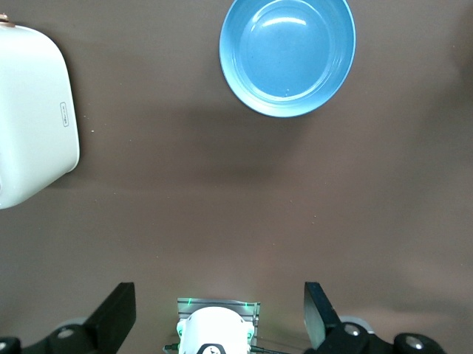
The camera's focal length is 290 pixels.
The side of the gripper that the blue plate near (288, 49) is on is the right.
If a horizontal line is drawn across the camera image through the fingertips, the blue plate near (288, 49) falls above it.
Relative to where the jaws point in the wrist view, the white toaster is 12 cm up.
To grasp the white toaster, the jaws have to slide left.
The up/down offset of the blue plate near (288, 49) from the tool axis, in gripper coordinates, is 24 cm up.
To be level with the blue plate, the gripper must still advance 29 cm.
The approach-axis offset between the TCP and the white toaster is 23 cm.
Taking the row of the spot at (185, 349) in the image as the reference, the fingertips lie above it.
